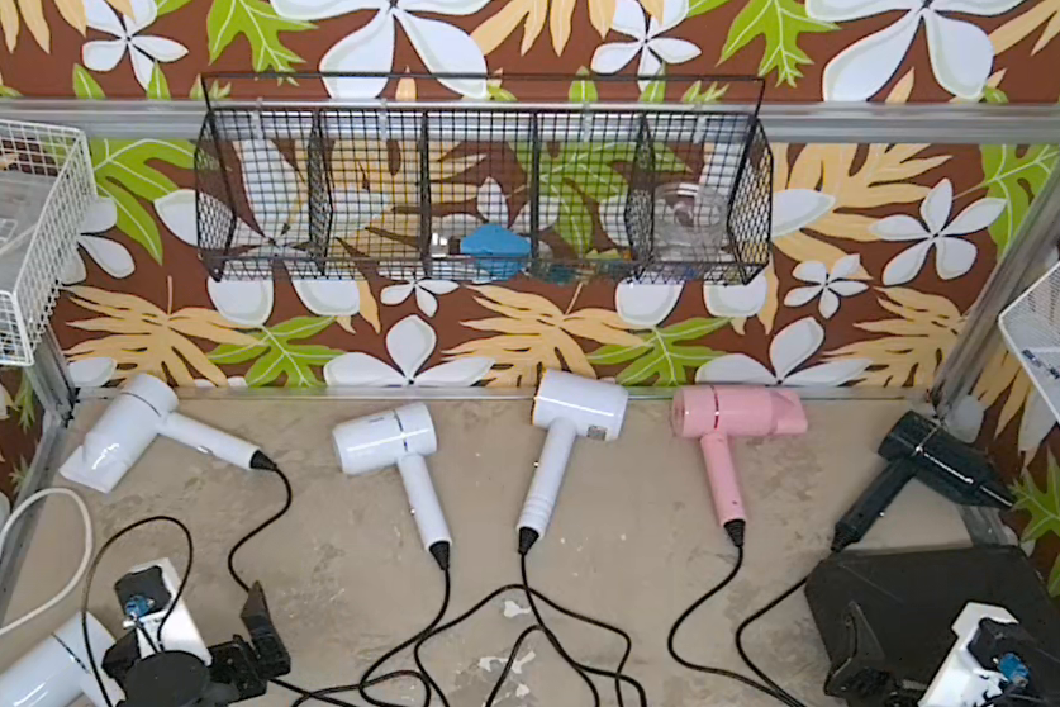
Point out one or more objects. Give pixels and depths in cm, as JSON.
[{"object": "black wire basket", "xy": [321, 178], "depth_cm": 98.3}, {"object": "white hair dryer", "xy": [141, 413], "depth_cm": 114.2}, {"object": "pink hair dryer", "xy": [716, 414], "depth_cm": 113.5}, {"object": "black hair dryer", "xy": [942, 459], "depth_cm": 111.5}]
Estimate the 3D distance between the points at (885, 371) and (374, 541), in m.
0.734
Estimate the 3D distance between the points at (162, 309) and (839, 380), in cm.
90.2
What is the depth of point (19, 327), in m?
0.792
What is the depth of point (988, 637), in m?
0.666
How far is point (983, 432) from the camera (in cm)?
121.7
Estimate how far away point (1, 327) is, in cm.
79.5
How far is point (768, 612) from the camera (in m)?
1.026
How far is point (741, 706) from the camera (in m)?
0.954
